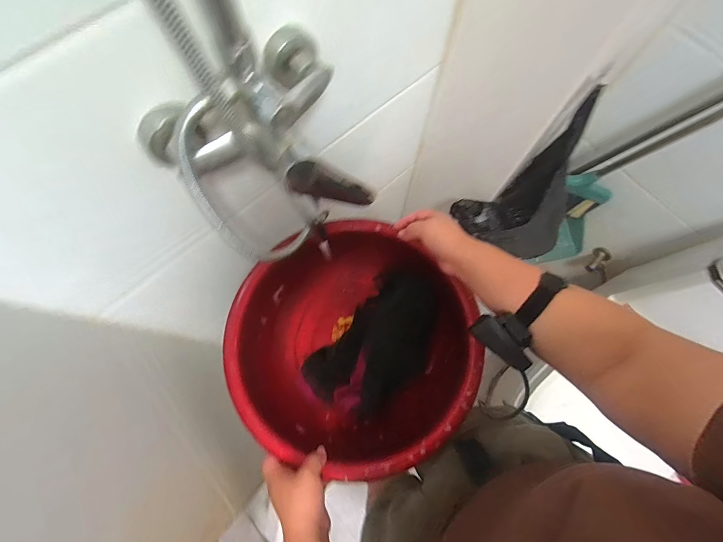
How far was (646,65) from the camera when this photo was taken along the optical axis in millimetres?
766

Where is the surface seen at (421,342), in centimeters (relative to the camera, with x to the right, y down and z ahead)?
(10.0, 12.0, 58.4)

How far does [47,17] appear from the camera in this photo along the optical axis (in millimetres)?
405

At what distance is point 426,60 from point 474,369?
50.6 centimetres

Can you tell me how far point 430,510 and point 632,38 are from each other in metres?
0.95

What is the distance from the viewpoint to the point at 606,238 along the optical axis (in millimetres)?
1109

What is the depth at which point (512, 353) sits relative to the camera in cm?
38.9

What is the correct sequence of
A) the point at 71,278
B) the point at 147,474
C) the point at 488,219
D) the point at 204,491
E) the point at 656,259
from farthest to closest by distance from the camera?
the point at 656,259
the point at 488,219
the point at 71,278
the point at 204,491
the point at 147,474

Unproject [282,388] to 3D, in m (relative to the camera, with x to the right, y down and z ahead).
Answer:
(-0.126, 0.187, 0.552)

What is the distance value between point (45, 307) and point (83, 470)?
216mm

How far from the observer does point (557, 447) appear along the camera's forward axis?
0.42 m

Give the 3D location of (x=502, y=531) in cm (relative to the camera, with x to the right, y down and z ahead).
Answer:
(10.2, 18.8, 25.1)

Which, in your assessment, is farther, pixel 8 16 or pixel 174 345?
pixel 174 345

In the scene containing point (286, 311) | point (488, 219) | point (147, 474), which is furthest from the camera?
point (488, 219)

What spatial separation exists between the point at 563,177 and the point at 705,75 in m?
0.35

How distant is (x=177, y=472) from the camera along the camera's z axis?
397mm

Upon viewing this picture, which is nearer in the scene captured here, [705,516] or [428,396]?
[705,516]

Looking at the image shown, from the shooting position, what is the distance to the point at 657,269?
40.83 inches

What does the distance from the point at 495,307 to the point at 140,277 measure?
1.694 ft

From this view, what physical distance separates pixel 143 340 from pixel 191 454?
19.4 centimetres

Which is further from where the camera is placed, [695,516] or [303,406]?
[303,406]

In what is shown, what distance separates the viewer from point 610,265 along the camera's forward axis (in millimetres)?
1141

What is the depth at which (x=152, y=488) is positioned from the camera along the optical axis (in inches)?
14.10
